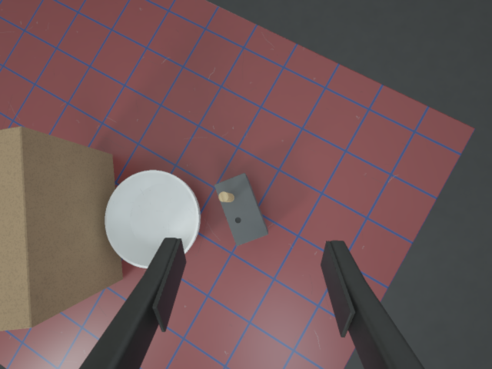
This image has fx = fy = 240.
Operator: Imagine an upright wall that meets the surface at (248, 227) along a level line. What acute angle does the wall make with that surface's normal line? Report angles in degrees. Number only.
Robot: 0
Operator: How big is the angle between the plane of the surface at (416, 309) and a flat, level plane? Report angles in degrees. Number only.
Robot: 0
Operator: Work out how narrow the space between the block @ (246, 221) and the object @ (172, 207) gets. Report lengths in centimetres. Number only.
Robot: 3
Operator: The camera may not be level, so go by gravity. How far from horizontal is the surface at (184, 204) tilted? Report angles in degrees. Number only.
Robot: 0
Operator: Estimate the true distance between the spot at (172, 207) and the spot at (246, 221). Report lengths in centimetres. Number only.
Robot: 10
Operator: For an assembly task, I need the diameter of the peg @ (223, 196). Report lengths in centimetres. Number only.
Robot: 1
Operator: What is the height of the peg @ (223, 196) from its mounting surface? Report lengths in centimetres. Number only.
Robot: 4
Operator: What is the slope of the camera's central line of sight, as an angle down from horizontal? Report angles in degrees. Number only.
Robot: 83
